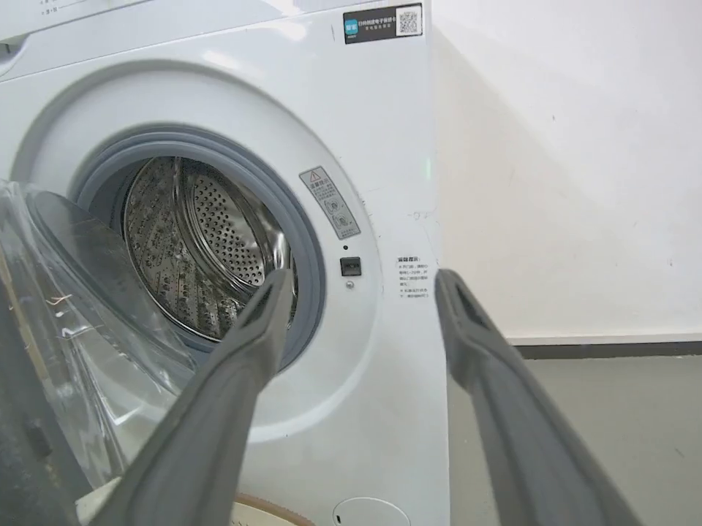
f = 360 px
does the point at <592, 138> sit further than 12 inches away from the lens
Yes.
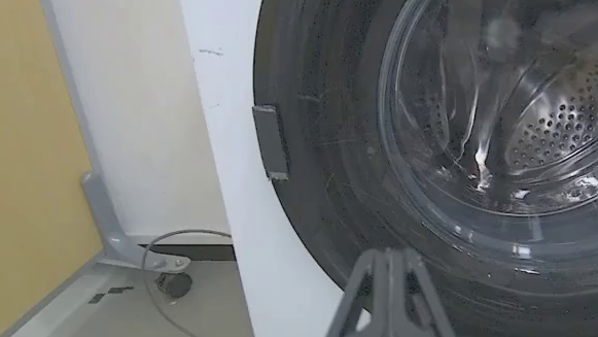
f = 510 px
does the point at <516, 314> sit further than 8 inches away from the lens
Yes.
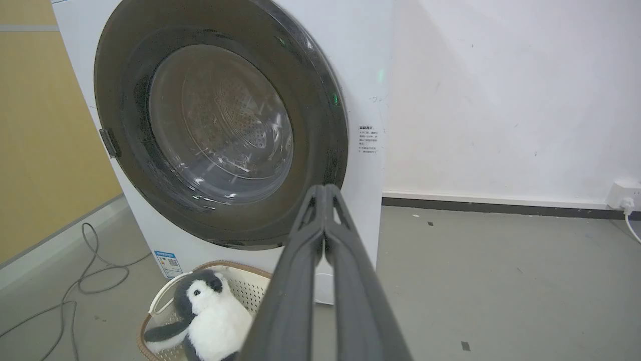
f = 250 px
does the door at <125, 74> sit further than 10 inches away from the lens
Yes.
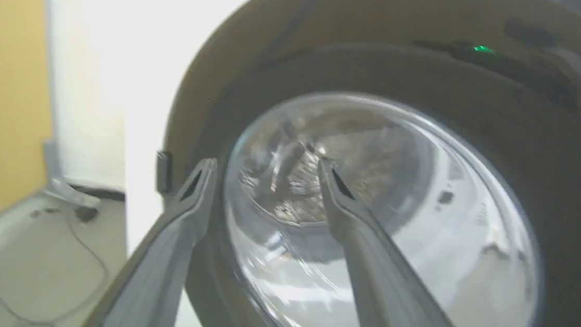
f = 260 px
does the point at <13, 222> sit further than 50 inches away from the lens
No.
